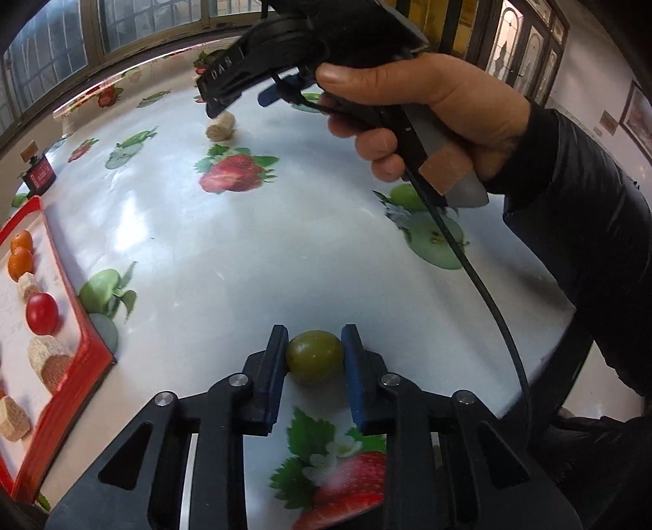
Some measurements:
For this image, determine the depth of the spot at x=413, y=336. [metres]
0.135
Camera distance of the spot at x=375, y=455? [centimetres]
8.9
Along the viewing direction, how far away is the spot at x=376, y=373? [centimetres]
8.7
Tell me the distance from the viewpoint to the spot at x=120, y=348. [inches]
4.6
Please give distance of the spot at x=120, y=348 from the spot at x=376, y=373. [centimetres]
14.9
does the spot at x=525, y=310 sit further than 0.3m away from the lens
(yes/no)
no
